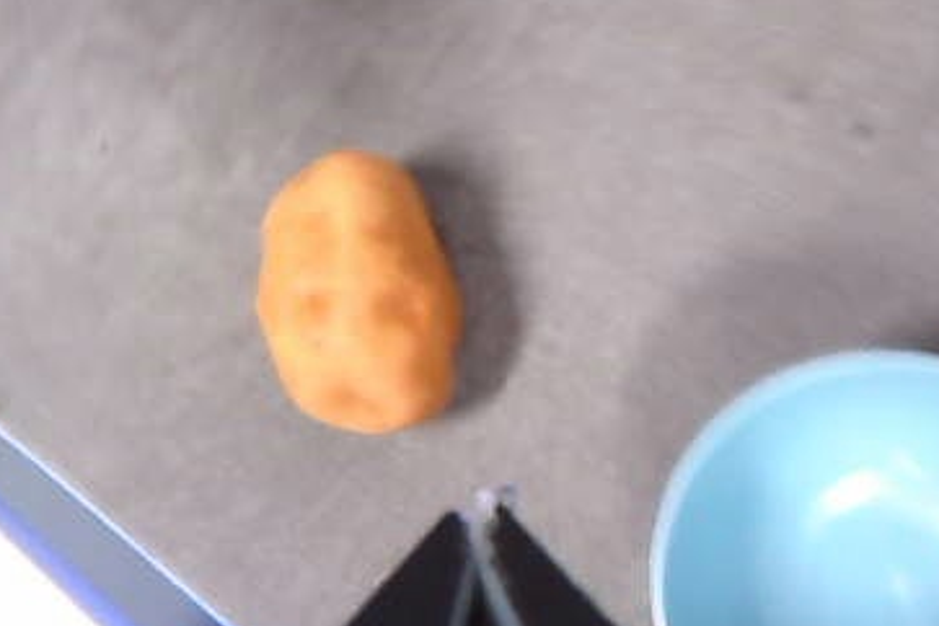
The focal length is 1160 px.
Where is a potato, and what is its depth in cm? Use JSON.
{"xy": [360, 293], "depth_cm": 36.1}
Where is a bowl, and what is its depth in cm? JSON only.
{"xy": [909, 567], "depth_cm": 34.5}
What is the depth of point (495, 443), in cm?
39.3
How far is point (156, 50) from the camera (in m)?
0.468
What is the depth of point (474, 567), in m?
0.113
